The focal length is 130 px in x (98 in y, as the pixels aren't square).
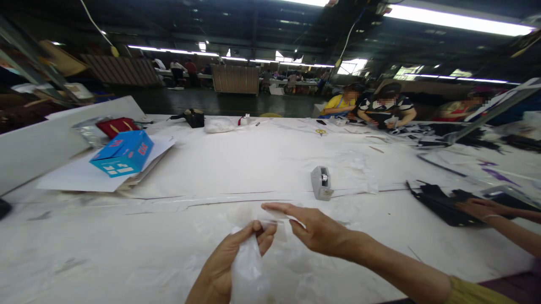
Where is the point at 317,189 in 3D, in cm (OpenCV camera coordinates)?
(25.8, 28.5, 66.0)

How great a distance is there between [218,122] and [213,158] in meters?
0.482

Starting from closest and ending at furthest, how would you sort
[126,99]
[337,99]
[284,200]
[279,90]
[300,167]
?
[284,200] < [300,167] < [126,99] < [337,99] < [279,90]

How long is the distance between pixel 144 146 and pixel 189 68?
7078 mm

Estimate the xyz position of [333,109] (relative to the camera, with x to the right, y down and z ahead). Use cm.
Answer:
(87.2, -65.3, 169.7)

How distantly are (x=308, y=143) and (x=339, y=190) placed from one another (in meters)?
0.529

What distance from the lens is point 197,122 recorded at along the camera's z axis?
1203 mm

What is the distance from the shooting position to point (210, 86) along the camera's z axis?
719.2cm

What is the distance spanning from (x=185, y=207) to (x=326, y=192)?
25.23 inches

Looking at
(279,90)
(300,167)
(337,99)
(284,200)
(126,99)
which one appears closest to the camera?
(284,200)

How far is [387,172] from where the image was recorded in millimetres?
837

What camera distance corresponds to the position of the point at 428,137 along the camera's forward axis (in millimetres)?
1310

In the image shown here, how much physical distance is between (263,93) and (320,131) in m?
5.530

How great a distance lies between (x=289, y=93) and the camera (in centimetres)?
715.0

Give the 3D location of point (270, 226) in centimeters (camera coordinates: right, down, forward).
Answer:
(0.6, 18.8, 23.2)

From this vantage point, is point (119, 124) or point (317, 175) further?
point (119, 124)

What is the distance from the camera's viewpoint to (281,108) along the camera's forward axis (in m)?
5.054

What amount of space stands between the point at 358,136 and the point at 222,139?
4.366 feet

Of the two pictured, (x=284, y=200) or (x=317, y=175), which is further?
(x=317, y=175)

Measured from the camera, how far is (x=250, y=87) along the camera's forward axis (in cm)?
513.5

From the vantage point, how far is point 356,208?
0.611 m

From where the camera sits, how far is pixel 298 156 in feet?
3.080

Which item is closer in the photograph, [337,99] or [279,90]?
[337,99]
